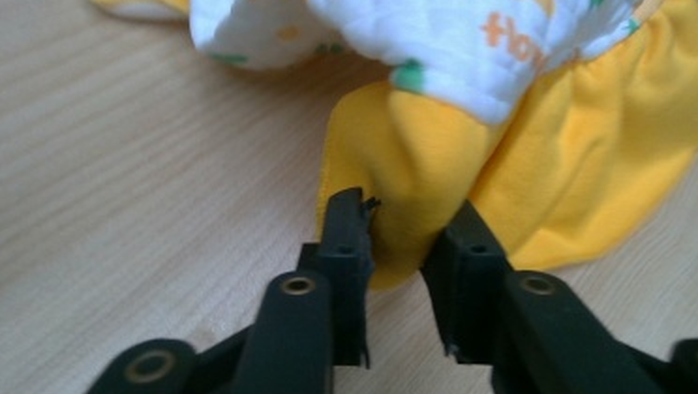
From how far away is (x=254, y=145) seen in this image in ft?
0.49

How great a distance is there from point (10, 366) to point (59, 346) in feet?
0.04

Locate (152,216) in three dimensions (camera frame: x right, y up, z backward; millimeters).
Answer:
(-64, -6, -133)

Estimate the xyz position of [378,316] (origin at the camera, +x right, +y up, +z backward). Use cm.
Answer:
(0.9, -3.8, -13.1)

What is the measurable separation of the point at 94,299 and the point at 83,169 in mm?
45

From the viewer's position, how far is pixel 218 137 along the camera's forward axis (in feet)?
0.49

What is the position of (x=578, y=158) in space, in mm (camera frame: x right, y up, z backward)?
(77, 13, -135)

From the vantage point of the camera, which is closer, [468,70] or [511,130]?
[468,70]

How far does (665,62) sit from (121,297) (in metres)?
0.20

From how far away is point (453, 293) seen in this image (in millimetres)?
78

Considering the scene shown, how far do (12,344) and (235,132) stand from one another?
91 mm

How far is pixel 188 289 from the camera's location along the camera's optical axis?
0.411ft

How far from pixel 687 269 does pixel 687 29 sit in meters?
0.09

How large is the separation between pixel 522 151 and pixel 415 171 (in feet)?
0.19

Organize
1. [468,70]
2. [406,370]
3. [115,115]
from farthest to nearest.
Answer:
[115,115] → [406,370] → [468,70]

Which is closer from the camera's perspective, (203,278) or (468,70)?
(468,70)

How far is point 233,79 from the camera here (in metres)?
0.16

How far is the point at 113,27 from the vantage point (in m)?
0.16

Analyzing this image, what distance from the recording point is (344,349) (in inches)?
3.08

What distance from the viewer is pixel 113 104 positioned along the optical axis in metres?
0.15

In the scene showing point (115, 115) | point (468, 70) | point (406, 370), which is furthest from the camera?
point (115, 115)

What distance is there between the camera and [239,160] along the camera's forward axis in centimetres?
14.7

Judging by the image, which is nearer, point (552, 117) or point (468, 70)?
point (468, 70)
